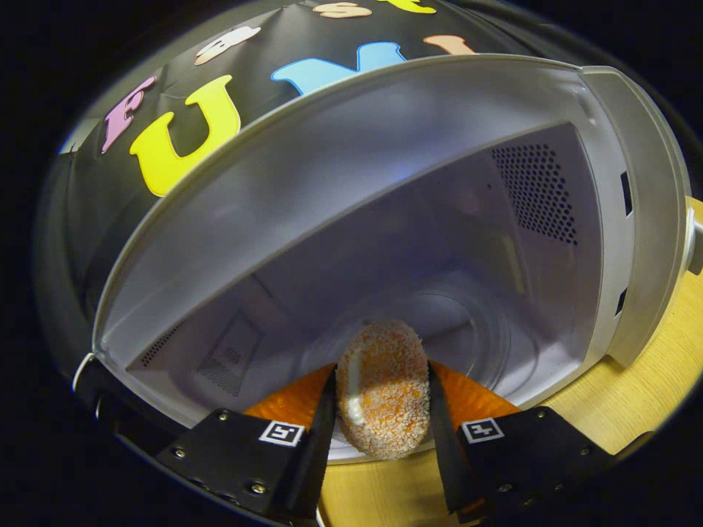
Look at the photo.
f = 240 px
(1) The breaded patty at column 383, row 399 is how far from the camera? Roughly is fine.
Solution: It's 10 cm away.
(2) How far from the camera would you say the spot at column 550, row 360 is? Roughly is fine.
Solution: About 11 cm.
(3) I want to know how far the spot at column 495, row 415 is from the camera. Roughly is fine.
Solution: The spot at column 495, row 415 sits about 6 cm away.
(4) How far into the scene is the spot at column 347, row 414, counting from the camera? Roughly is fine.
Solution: The camera is 10 cm from the spot at column 347, row 414.
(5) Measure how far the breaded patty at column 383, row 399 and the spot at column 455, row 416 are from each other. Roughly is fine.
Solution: Roughly 4 cm in a straight line.
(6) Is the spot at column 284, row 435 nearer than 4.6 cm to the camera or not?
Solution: no
